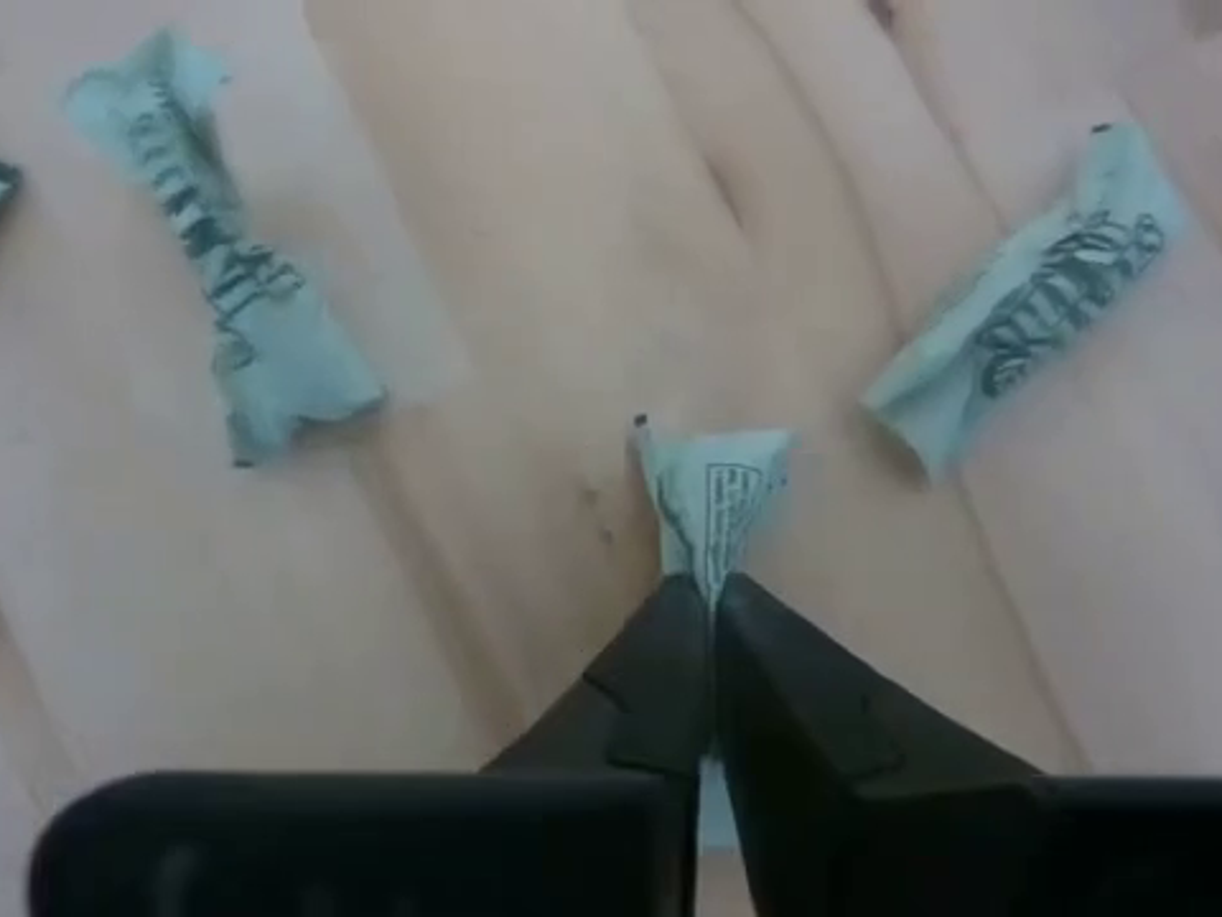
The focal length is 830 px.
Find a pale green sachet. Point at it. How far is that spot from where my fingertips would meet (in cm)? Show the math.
Where the fingertips would meet: pixel (709, 606), depth ≈ 10.9 cm
Pale green sachet: pixel (294, 373), depth ≈ 10.4 cm
Ahead = object depth - fingertip depth = 10.4 - 10.9 = -0.5 cm
Right of the fingertips ≈ -5.3 cm
Down from the fingertips ≈ -3.0 cm
Total distance = sqrt(ahead^2 + right^2 + down^2) = sqrt((-0.5)^2 + (-5.3)^2 + (-3.0)^2) = 6.1 cm
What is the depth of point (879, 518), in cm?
11.7
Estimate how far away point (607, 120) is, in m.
0.123
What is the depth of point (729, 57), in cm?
12.5
